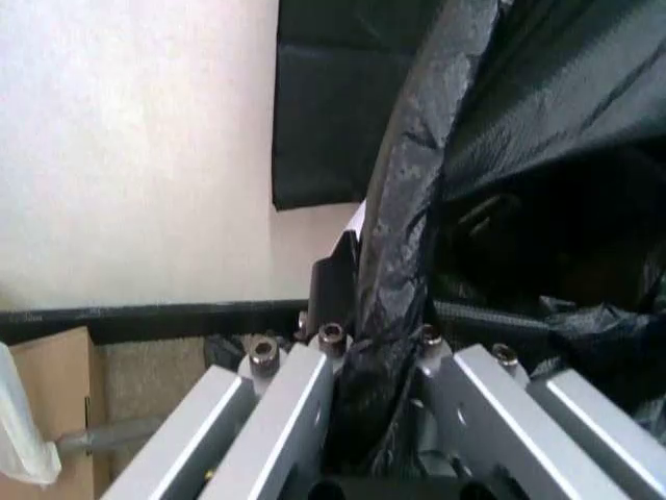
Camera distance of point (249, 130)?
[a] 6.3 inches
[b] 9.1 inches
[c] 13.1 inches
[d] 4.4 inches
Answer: [c]
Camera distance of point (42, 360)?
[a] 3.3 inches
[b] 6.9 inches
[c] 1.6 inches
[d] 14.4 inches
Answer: [d]
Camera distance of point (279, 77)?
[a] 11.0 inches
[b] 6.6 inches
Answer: [a]
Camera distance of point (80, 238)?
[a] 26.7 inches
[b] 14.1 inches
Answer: [b]
